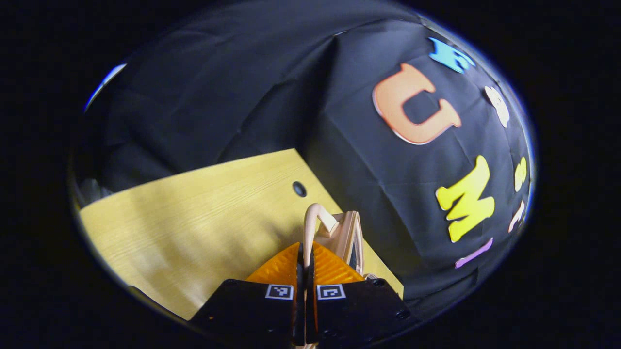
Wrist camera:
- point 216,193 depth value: 23.1 cm
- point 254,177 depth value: 32.4 cm
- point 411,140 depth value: 38.7 cm
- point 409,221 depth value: 44.7 cm
